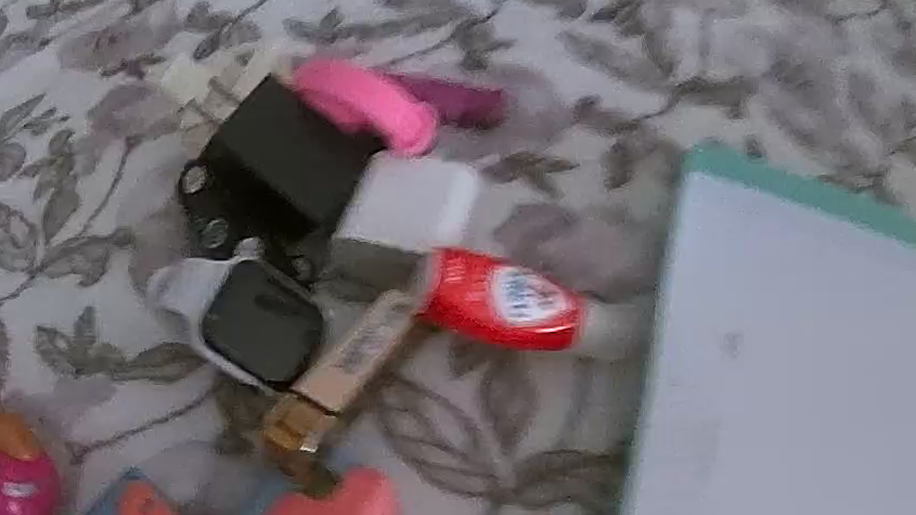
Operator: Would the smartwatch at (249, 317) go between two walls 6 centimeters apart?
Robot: yes
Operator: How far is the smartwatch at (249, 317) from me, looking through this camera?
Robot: In camera coordinates, the smartwatch at (249, 317) has a depth of 19.7 centimeters.
